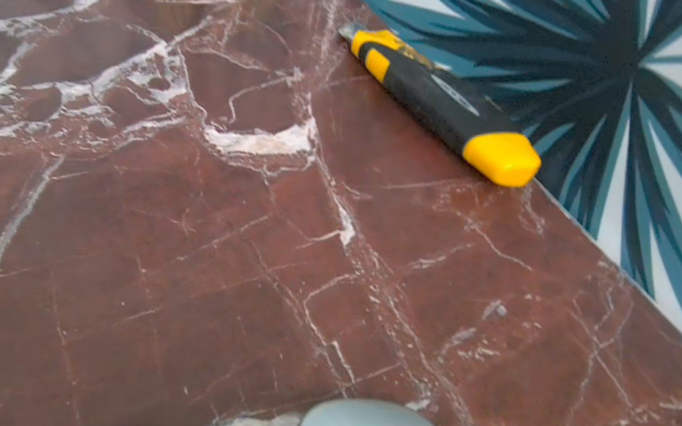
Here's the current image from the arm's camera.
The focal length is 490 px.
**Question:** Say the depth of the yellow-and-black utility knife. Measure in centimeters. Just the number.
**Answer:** 30.1

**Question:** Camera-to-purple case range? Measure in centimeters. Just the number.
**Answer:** not in frame

